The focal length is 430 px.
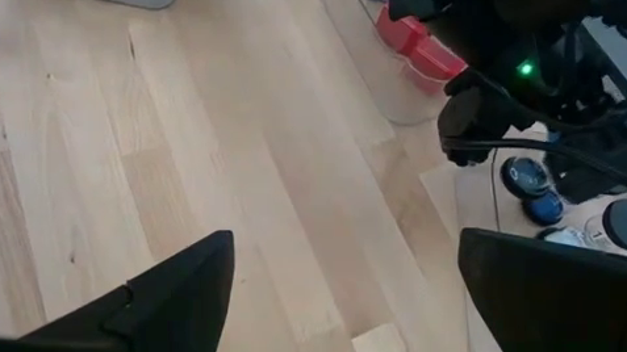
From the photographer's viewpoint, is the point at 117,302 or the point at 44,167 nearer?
the point at 117,302

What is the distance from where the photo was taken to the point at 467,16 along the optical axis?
25.1cm

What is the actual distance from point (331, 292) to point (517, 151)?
27.6 cm

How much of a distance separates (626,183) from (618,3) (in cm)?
10.7

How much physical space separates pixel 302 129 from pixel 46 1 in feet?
1.06

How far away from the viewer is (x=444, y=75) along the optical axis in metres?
0.47

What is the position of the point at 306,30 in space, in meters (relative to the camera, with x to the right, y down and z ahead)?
(-0.008, -0.176, 0.519)

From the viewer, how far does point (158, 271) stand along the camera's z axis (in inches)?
3.18

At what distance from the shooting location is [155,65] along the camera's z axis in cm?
46.8

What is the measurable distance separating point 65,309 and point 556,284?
398 mm

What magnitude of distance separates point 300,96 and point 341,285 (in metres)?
0.21

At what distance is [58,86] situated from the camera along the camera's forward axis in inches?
17.35

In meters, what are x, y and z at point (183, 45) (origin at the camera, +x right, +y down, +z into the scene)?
(-0.147, -0.148, 0.483)

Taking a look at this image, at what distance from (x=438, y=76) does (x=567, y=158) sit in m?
0.25

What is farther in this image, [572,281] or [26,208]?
[26,208]

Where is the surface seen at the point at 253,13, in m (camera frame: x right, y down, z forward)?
(-0.073, -0.196, 0.515)

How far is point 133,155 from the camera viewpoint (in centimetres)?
42.4

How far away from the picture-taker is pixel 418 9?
26.4 cm

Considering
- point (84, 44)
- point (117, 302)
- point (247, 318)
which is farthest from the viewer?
point (84, 44)

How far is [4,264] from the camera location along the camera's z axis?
1.210 feet

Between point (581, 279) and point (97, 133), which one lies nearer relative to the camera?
point (581, 279)

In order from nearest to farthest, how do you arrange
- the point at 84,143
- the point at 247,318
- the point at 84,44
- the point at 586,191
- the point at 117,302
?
the point at 117,302 → the point at 586,191 → the point at 247,318 → the point at 84,143 → the point at 84,44

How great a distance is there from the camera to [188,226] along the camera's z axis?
406mm
